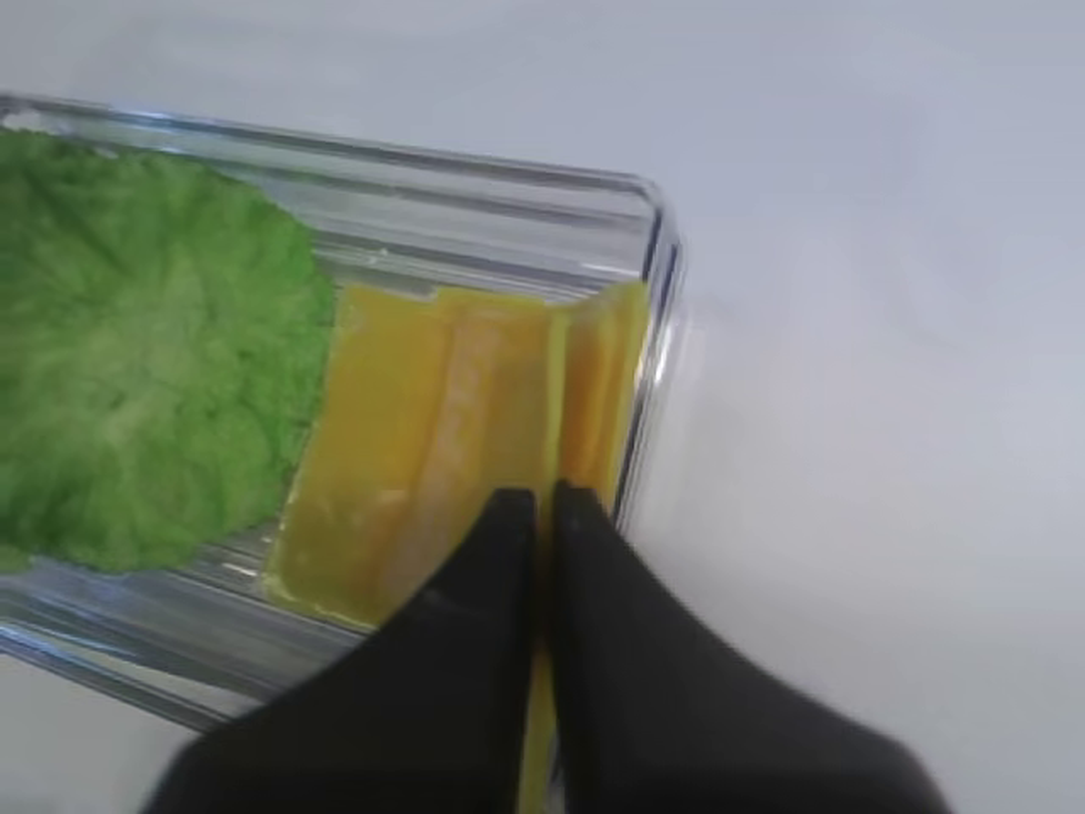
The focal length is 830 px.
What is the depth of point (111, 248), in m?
0.233
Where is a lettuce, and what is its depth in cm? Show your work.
Pixel: (166, 304)
Endpoints: (166, 156), (166, 565)
Apparent size = 565 - 156 = 409 px
Real size ≈ 11.2 cm
Distance from the camera = focal length · real size / apparent size = 830 · 11.2 / 409 = 22.7 cm
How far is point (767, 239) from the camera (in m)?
0.229
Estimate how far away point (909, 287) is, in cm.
21.7
